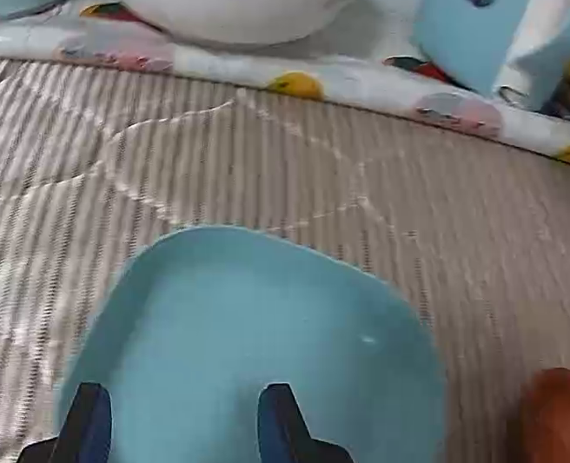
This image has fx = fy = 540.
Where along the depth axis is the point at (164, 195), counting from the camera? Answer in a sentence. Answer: The point at (164, 195) appears at a camera distance of 283 millimetres.
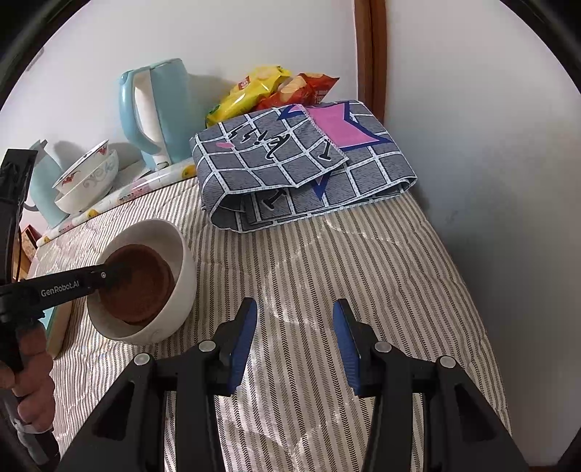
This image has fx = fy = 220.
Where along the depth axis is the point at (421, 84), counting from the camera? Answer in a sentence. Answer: The point at (421, 84) appears at a camera distance of 273 millimetres.
